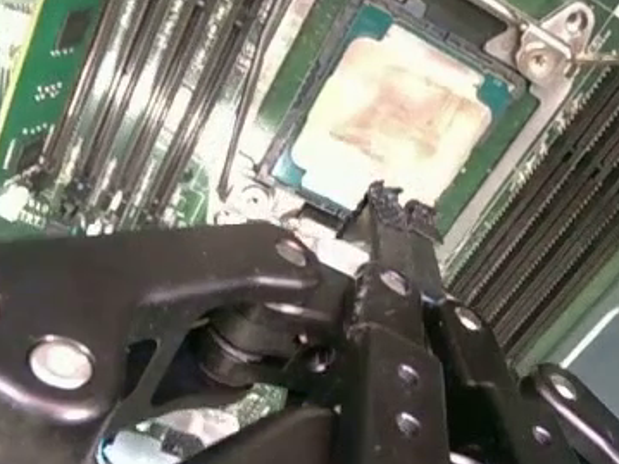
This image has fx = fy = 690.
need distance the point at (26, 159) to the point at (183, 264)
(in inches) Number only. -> 3.8
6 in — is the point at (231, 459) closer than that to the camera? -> yes
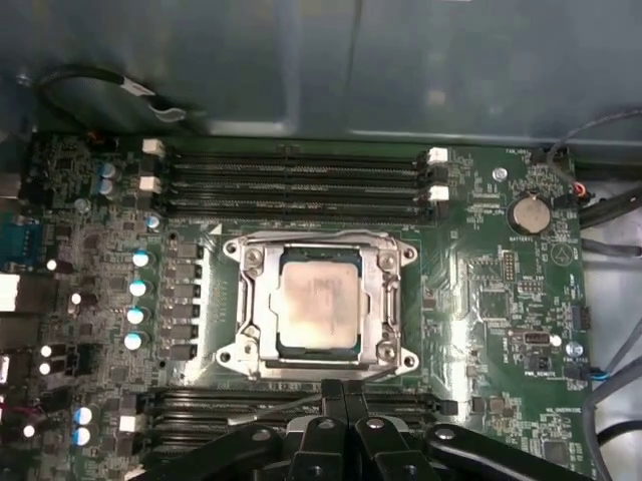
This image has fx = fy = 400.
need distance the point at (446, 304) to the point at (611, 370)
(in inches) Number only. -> 3.1
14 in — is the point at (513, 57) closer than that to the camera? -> yes
